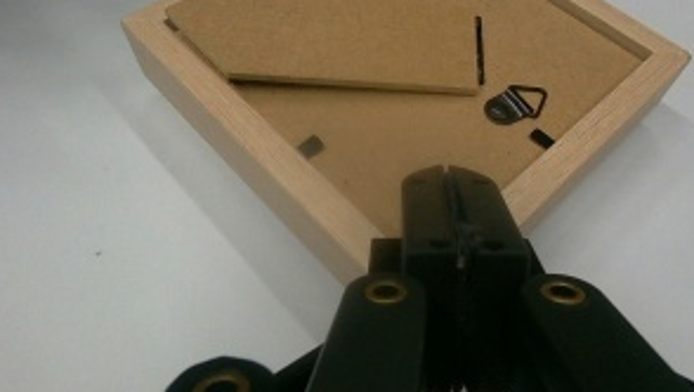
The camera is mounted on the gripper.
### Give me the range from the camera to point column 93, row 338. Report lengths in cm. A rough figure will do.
13cm

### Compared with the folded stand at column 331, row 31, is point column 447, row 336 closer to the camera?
yep

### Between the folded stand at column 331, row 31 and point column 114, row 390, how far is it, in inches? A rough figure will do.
4in

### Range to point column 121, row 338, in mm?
135mm

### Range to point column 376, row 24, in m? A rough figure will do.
0.15m

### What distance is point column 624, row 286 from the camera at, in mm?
139mm

